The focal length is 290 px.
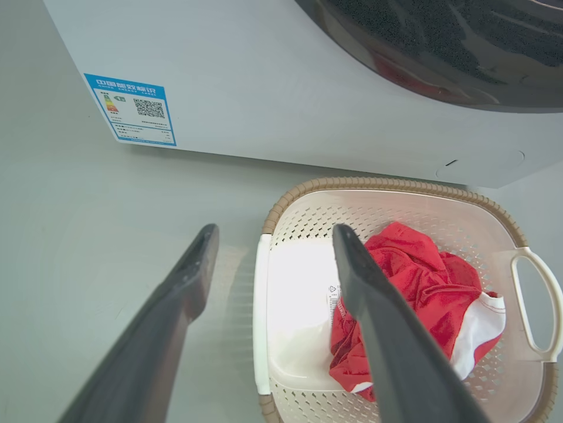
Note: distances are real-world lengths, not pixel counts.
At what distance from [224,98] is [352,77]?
12.2 centimetres

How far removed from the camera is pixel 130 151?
0.38 m

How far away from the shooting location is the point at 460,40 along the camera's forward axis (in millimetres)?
186

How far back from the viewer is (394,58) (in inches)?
7.66

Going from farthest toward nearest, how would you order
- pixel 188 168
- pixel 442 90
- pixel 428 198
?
pixel 188 168 > pixel 428 198 > pixel 442 90

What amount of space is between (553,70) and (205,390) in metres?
0.43

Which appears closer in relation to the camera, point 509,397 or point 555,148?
point 509,397

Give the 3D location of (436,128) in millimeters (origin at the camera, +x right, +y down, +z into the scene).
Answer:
(176, -94, 329)

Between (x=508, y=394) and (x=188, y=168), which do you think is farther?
(x=188, y=168)

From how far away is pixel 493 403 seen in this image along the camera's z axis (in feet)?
0.89

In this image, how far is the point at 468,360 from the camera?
0.902 feet

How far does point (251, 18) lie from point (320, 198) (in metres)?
0.16

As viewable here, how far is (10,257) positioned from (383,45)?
1.381 feet

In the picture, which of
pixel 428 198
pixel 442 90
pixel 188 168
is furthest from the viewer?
pixel 188 168

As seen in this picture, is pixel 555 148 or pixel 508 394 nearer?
pixel 508 394

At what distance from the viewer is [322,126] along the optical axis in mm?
325

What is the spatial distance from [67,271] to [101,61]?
9.10 inches

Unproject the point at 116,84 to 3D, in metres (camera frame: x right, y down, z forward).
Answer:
(-0.153, -0.118, 0.262)

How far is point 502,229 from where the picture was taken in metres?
0.31

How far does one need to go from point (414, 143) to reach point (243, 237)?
0.808 ft

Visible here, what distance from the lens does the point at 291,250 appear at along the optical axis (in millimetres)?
382

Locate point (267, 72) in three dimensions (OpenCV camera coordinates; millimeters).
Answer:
(-12, -120, 251)

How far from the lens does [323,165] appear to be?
40.9cm
